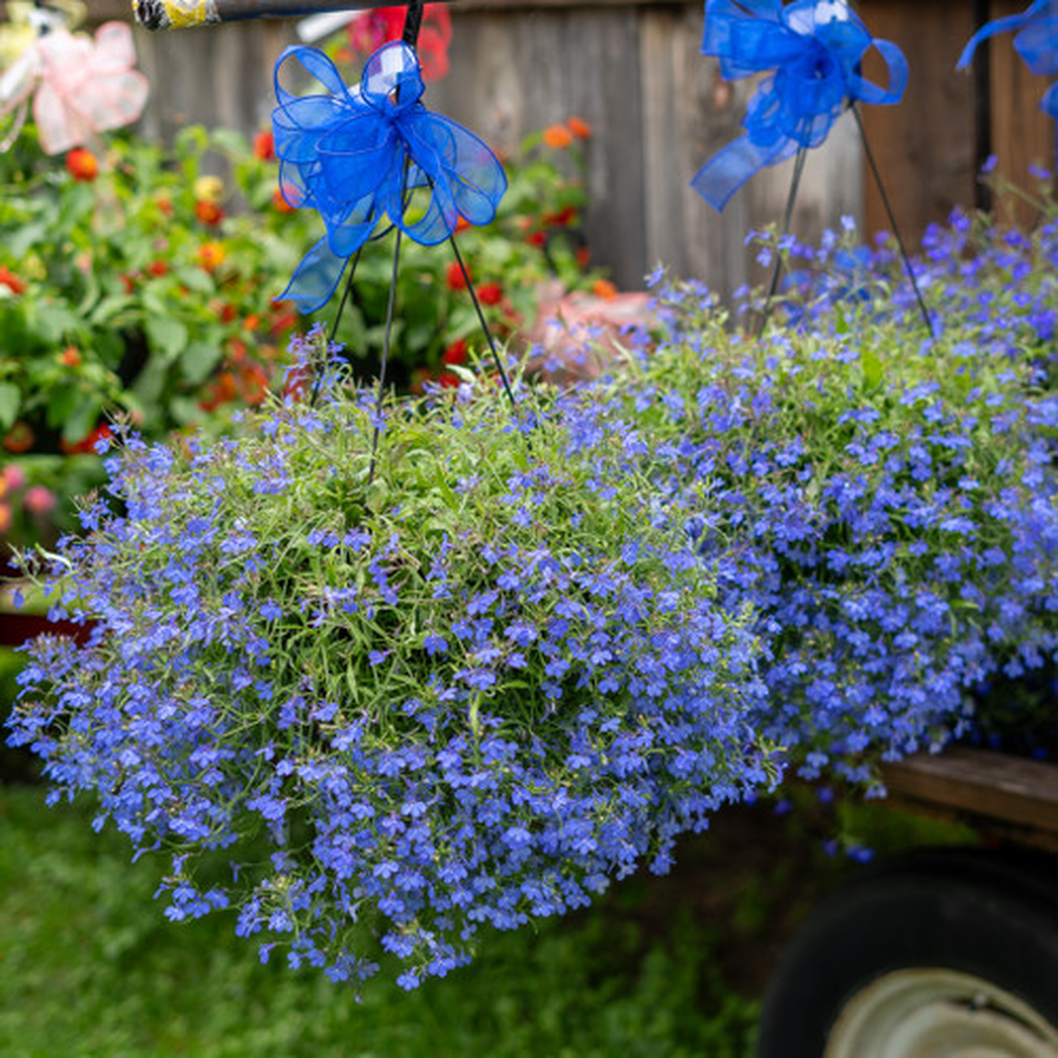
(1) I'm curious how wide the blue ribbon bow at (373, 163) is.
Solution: about 0.16 m
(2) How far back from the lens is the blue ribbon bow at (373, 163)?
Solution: about 1.32 m
